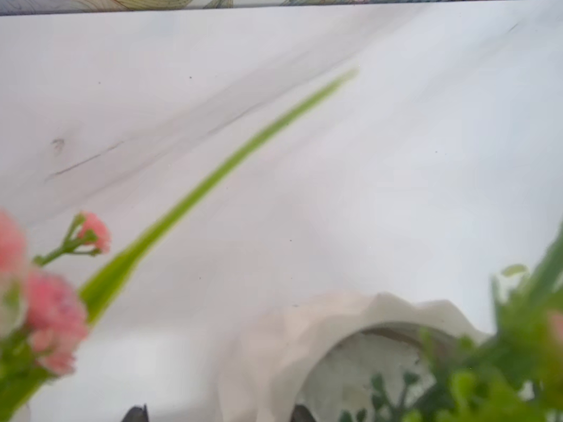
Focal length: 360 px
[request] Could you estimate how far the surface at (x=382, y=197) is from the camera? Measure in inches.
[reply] 8.1
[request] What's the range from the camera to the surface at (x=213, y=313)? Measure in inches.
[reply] 6.5
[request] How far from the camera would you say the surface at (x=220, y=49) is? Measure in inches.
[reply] 8.2
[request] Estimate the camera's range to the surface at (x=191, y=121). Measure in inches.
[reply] 7.5
